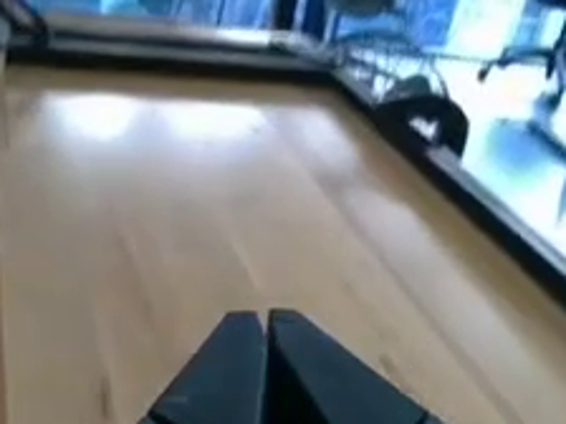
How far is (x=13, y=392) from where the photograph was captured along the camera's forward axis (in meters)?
0.331

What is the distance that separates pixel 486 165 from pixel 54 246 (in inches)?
116.71

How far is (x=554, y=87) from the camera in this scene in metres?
4.191

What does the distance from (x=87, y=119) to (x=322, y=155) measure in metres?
0.182

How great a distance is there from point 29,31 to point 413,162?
0.354m

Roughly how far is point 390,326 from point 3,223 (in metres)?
0.220

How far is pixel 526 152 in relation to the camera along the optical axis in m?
3.468

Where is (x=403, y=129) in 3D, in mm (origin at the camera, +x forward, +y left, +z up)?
(690, -97, 68)

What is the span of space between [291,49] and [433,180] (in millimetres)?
272

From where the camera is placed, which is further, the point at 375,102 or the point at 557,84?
the point at 557,84

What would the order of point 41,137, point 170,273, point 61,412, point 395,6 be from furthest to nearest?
point 395,6
point 41,137
point 170,273
point 61,412

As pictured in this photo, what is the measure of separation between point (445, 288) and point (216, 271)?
13.6 centimetres

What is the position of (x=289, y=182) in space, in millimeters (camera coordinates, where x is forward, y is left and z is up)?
(579, -3, 20)

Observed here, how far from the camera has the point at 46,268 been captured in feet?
1.365

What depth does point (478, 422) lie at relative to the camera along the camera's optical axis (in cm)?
38.3

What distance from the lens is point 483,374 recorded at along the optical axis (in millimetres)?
420

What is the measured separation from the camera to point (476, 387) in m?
0.407

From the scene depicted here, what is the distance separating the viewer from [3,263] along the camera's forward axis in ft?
1.352

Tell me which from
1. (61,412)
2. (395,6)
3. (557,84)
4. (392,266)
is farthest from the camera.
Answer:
(557,84)

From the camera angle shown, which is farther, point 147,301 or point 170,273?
point 170,273

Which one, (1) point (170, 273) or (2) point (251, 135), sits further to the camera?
(2) point (251, 135)

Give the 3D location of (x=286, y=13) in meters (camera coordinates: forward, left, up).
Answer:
(2.777, -0.005, 0.671)

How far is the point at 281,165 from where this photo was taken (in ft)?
1.986
